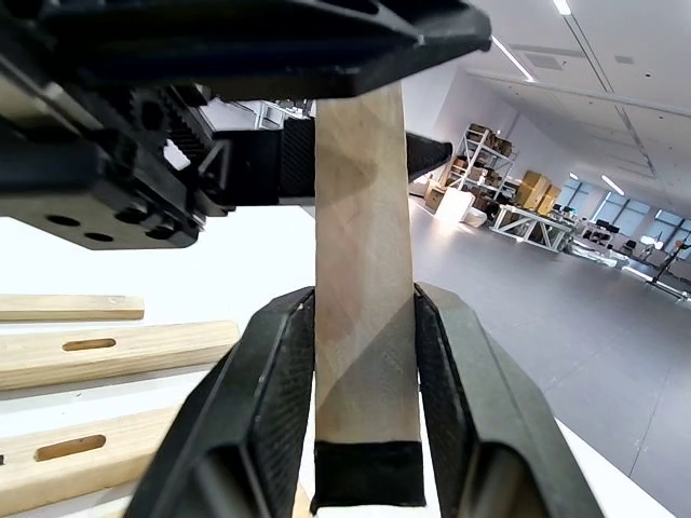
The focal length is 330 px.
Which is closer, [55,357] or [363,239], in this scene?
[363,239]

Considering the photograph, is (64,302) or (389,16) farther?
(64,302)

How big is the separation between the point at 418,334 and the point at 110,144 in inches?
3.50

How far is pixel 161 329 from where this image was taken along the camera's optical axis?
27.4cm

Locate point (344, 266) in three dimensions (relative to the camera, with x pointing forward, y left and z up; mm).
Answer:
(98, 4, 3)

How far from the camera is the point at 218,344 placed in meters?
0.285

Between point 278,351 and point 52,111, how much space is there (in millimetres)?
68

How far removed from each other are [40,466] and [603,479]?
1.506 feet

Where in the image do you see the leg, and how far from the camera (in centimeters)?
[365,271], 9.7 centimeters

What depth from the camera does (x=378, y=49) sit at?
6.3 centimetres

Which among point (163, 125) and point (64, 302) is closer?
point (163, 125)

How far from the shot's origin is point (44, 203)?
0.075m

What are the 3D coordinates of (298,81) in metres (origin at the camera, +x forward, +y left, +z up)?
(0.064, 0.012, 0.038)

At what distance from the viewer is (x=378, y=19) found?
62mm

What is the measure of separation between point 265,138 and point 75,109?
0.080m

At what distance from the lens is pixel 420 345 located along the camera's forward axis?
87 millimetres

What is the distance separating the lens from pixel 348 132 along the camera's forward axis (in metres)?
0.109

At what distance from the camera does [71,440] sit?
0.176 metres
